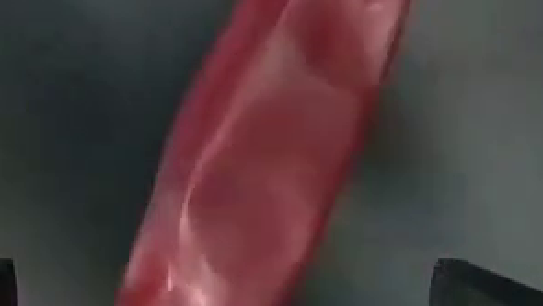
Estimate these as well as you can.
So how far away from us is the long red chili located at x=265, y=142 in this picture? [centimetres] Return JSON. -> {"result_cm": 12.0}
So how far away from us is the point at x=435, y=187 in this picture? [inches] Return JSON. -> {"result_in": 6.6}
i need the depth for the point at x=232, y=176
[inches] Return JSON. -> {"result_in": 4.7}
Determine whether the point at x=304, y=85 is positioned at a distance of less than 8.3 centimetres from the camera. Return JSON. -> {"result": false}
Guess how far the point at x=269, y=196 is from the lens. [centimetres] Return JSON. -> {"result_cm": 12.2}
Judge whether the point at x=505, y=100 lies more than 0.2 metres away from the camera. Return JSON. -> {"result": false}
